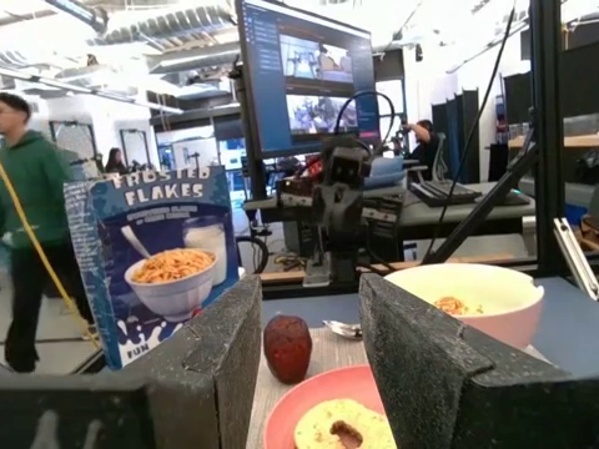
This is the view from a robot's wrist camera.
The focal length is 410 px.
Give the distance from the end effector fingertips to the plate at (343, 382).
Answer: 0.354 m
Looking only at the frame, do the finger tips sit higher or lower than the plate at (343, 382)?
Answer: higher
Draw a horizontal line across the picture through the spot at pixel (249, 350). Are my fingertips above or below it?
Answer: above
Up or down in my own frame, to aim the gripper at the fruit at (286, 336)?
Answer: down
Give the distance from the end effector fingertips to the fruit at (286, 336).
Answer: 0.364 m
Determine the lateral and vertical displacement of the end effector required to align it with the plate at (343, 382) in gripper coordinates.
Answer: right 0.060 m, down 0.244 m
